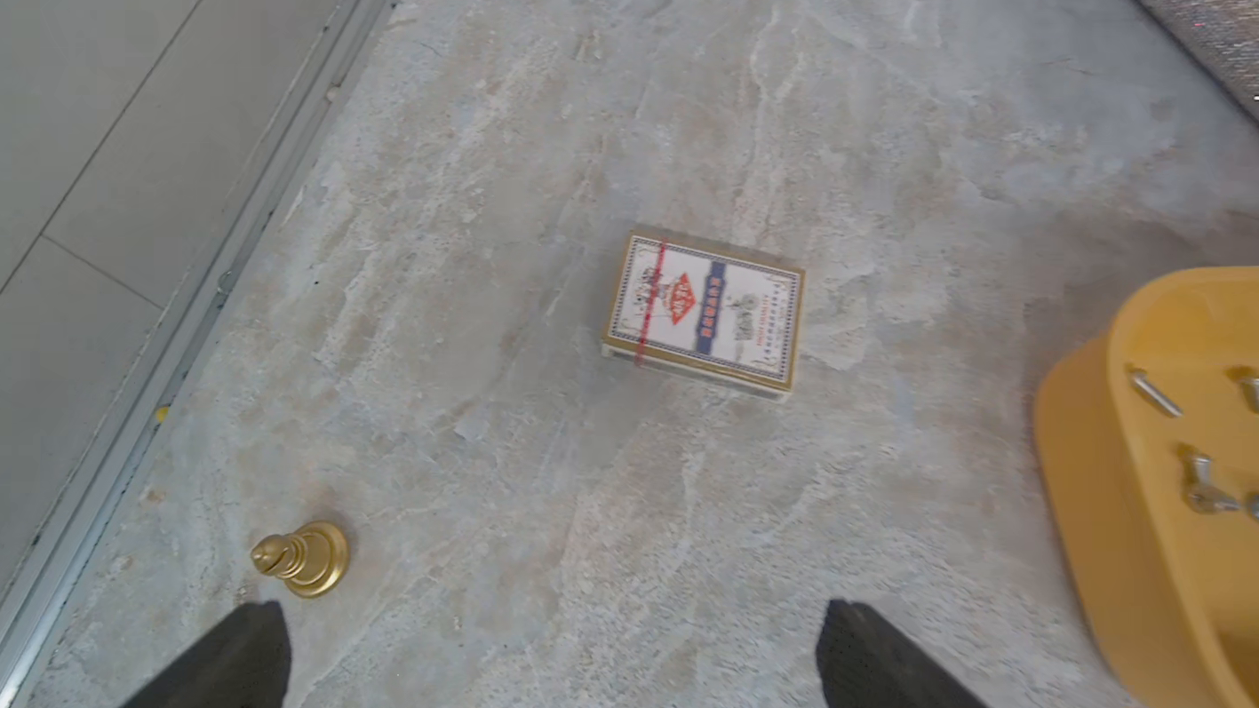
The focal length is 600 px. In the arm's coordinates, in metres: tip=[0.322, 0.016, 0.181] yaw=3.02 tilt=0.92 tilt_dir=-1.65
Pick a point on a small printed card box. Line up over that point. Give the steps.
Small printed card box: at (703, 310)
Going straight down, the gripper lands at: (580, 604)
Error right in the picture: about 0.059 m
Error up in the picture: about 0.113 m
Picture right, in the arm's axes = (cos(yaw), sin(yaw)) = (cos(3.02), sin(3.02)) = (-0.993, 0.121)
Picture up, in the arm's axes = (-sin(yaw), cos(yaw)) = (-0.121, -0.993)
Move = error right * picture right + error up * picture up = 0.059 * (-0.993, 0.121) + 0.113 * (-0.121, -0.993) = (-0.072, -0.105) m
Goal = tip + move = (0.322, 0.016) + (-0.072, -0.105) = (0.250, -0.089) m
Distance to move = sqrt((-0.072)^2 + (-0.105)^2) = 0.127 m
Lined up already (within 0.02 m)? 0.127 >= 0.02, so no
